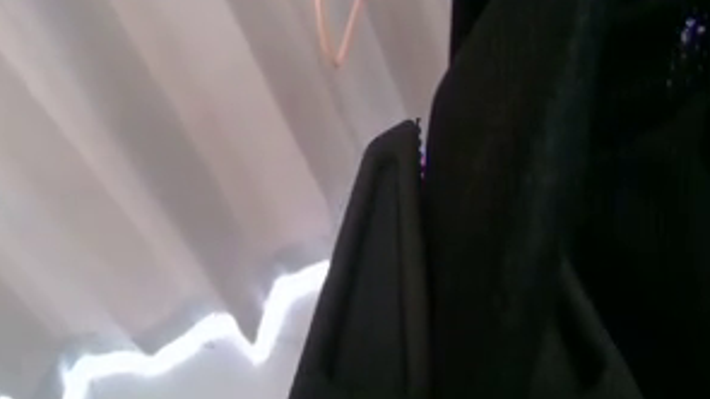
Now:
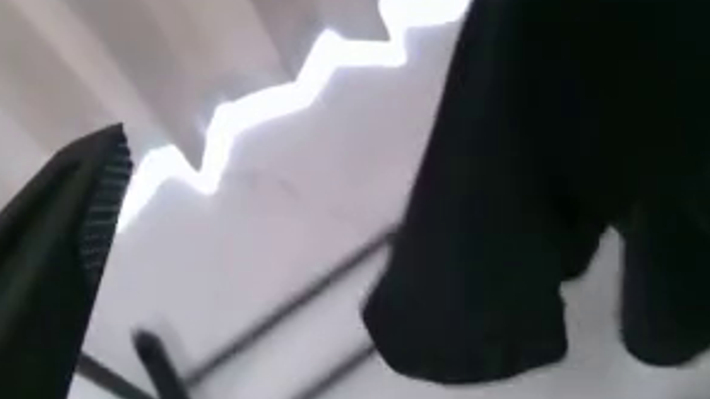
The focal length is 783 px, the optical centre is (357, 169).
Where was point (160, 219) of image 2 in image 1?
[209, 379]
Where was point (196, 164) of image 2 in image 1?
[247, 324]
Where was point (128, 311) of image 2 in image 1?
out of view
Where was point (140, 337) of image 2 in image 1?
out of view
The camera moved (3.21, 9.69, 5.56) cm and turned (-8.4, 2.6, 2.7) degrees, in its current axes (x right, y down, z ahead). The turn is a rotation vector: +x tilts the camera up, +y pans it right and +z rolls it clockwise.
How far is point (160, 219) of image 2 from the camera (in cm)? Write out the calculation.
In image 1: (209, 379)
Lens distortion: small
Without the rotation = (209, 379) rotated by (8.4, -2.6, -2.7) degrees = (184, 269)
Disparity in y = 269 - 219 = 50 px
Pixels from centre = 269 - 169 = 100 px
Depth = (focal length * move down - pixels from centre * move ahead) / disparity = (783 * 9.69 - 100 * 5.56) / 50 = (7587.27 - 556) / 50 = 7031.27 / 50 = 140.6 cm
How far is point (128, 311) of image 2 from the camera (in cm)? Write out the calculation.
In image 1: out of view, so can't triangulate
Estimated depth ~ 129.2 cm
